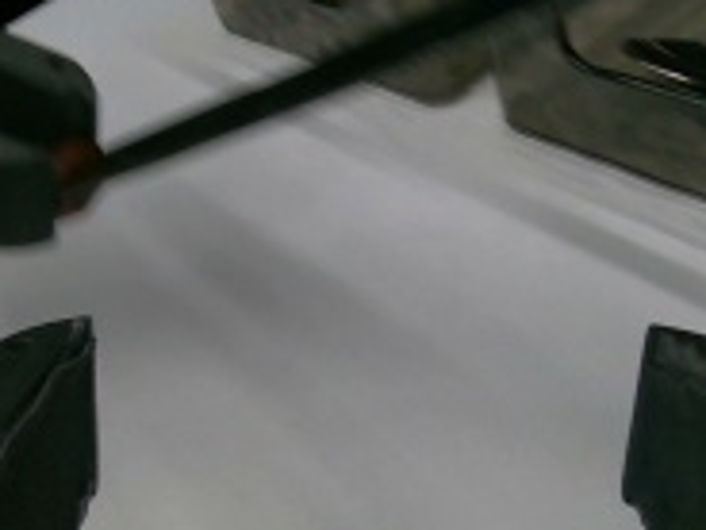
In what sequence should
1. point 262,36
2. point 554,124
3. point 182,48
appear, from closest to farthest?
point 554,124 → point 262,36 → point 182,48

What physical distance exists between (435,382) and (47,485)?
0.458 feet

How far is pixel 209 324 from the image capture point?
0.798 ft

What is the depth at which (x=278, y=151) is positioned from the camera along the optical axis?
0.983 ft

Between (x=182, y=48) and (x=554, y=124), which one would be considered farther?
(x=182, y=48)

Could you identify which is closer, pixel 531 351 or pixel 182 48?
pixel 531 351

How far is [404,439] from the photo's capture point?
19.5 cm

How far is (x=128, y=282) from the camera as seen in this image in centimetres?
27.0

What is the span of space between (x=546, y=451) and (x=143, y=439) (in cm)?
10.4

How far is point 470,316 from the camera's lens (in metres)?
0.217

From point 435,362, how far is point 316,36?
0.161 meters

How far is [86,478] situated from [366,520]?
0.108m

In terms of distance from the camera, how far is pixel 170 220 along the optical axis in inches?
11.39

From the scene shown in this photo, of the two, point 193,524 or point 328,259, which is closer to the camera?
point 193,524

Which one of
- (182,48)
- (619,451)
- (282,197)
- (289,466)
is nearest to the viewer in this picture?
(619,451)

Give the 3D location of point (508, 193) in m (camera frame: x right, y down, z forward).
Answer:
(0.044, -0.020, 0.247)

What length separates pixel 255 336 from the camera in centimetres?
23.4

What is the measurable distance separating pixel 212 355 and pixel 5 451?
0.170 meters

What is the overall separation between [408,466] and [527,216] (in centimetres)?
8.4

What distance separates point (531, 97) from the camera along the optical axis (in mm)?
250

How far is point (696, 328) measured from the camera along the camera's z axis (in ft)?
0.641

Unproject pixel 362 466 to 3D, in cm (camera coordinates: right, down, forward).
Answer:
(0.2, 4.7, 19.3)

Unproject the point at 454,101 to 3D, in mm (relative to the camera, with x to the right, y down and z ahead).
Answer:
(33, -55, 288)
